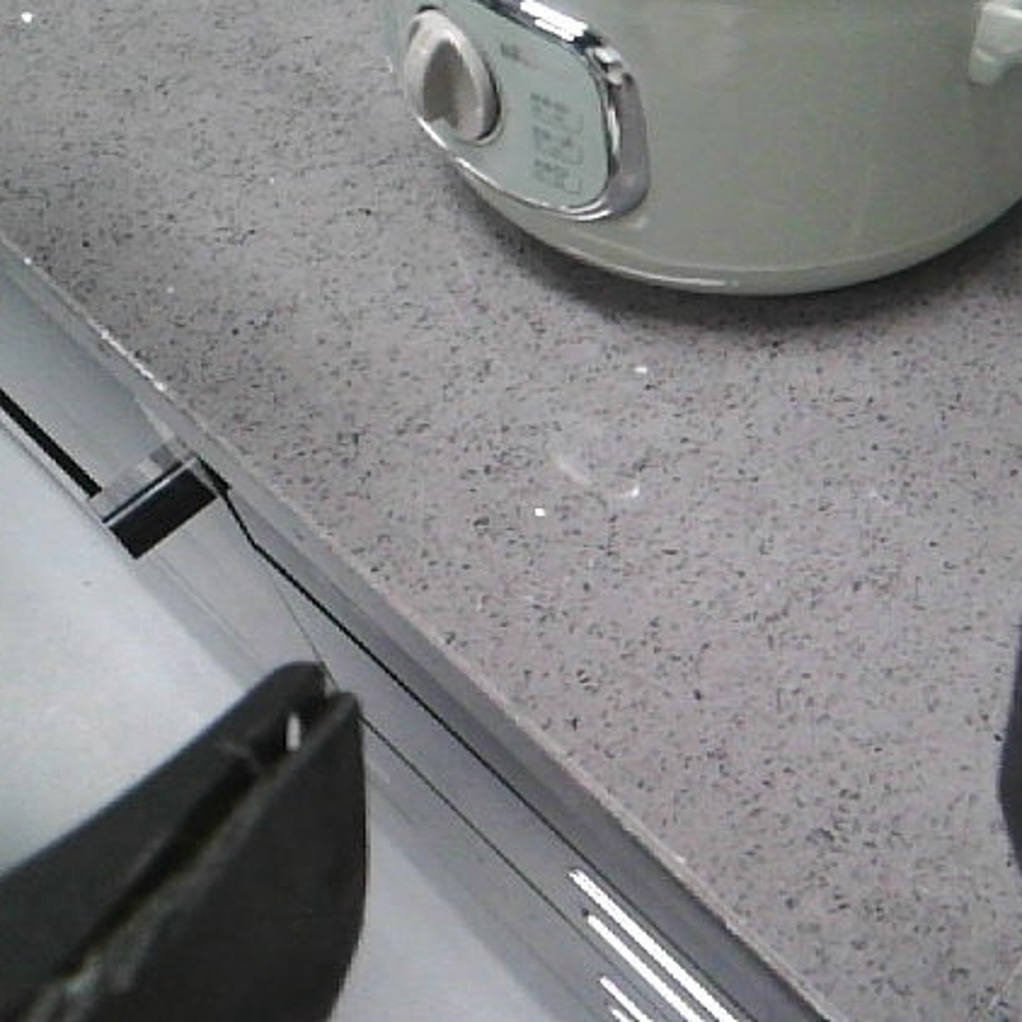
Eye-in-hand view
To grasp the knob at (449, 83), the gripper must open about 3.8 cm.
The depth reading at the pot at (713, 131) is 32.9 cm.
